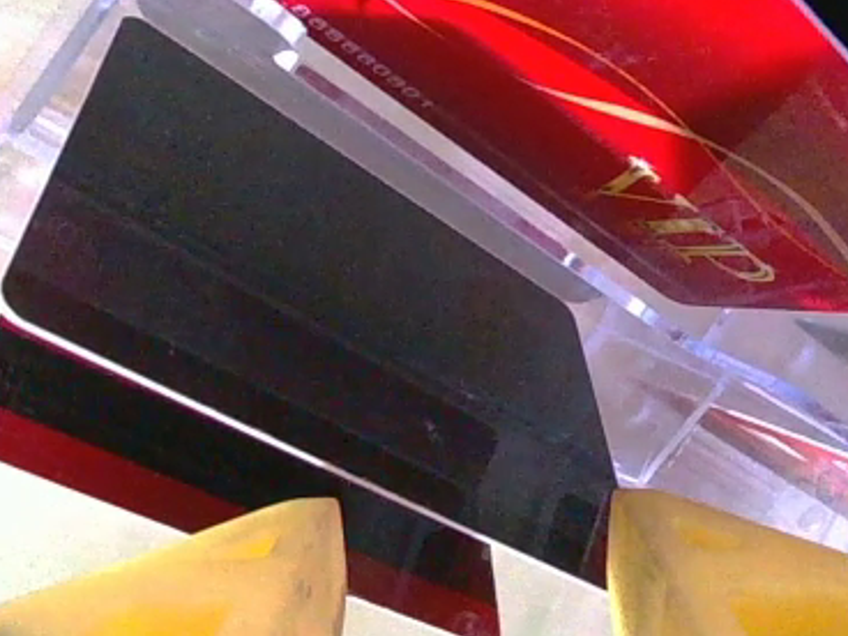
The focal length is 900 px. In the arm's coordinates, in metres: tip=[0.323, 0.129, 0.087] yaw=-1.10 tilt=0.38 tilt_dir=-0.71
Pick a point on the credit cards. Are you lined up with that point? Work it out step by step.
Credit cards: pixel (593, 70)
Spot straight below the gripper: (455, 500)
Error right in the image ~ 0.013 m
Error up in the image ~ 0.047 m
Image right, in the arm's axes = (cos(yaw), sin(yaw)) = (cos(-1.10), sin(-1.10)) = (0.454, -0.891)
Image up, in the arm's axes = (-sin(yaw), cos(yaw)) = (0.891, 0.454)
Move = error right * image right + error up * image up = 0.013 * (0.454, -0.891) + 0.047 * (0.891, 0.454) = (0.048, 0.010) m
Goal = tip + move = (0.323, 0.129) + (0.048, 0.010) = (0.371, 0.139) m
Length of the move = sqrt(0.048**2 + 0.010**2) = 0.049 m
Lined up (within 0.02 m)? 0.049 >= 0.02, so no
